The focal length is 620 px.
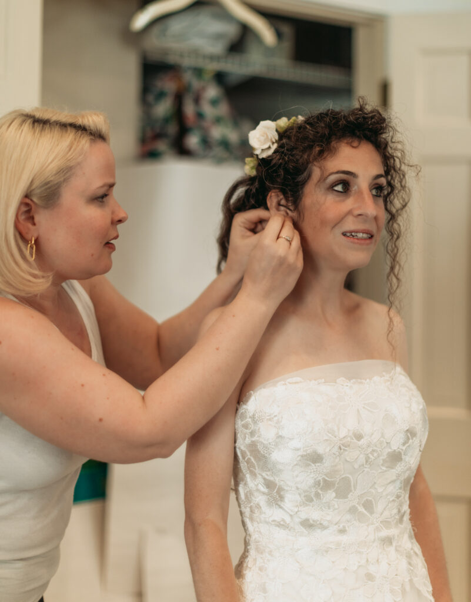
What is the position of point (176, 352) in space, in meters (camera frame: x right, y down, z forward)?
(-0.15, 0.13, 1.60)

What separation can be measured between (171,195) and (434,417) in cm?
144

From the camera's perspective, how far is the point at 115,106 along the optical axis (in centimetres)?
313

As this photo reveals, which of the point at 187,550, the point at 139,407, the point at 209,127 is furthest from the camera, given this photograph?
the point at 209,127

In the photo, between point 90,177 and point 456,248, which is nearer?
point 90,177

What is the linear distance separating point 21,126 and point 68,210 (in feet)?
0.58

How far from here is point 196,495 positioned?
4.14 feet

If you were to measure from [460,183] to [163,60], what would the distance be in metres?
1.61

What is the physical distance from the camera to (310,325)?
1.45m

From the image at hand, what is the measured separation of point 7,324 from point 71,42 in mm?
2382

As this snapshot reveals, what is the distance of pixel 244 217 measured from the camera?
1.45 m

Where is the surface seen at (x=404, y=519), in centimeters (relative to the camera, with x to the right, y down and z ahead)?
(38, 49, 139)

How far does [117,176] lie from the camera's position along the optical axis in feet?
9.18

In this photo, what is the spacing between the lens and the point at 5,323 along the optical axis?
1074mm

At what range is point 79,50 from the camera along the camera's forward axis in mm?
3041

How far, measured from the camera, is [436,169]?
2510mm

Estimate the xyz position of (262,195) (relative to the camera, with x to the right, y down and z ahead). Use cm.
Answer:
(7, -26, 152)

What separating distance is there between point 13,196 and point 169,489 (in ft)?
5.76

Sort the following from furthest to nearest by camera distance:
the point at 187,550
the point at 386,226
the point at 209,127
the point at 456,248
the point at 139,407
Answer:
the point at 209,127, the point at 456,248, the point at 386,226, the point at 187,550, the point at 139,407

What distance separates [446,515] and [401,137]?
5.04ft

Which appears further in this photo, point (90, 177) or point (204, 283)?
point (204, 283)

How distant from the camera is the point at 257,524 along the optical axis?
1323mm

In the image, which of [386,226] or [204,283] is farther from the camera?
[204,283]
